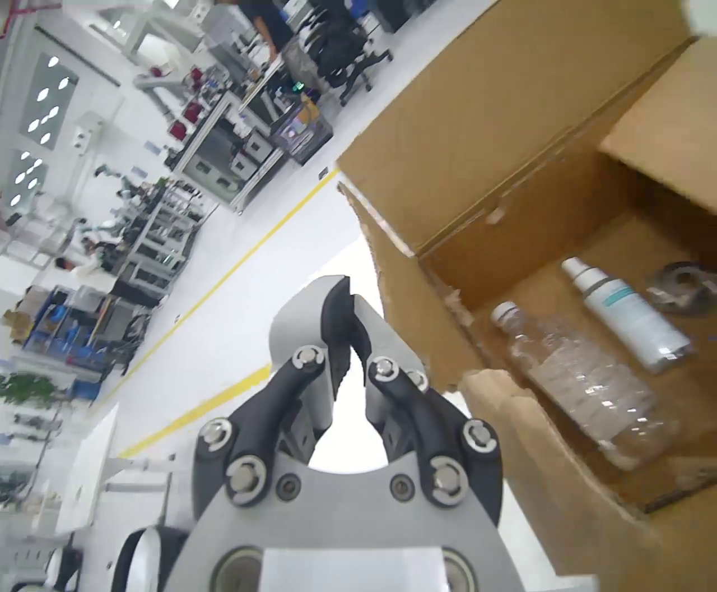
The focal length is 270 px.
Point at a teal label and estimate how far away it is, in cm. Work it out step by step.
Pixel: (618, 297)
Edges: (603, 304), (631, 288)
Span in pixels = √((631 - 603)² + (304 - 288)²) = 32 px
Real span ≈ 3.1 cm
Distance from the camera = focal length × real span / span in pixels = 270 × 3.1 / 32 = 26.2 cm
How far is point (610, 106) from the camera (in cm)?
20.3
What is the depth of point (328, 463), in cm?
43.0
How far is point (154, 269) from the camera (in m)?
4.294
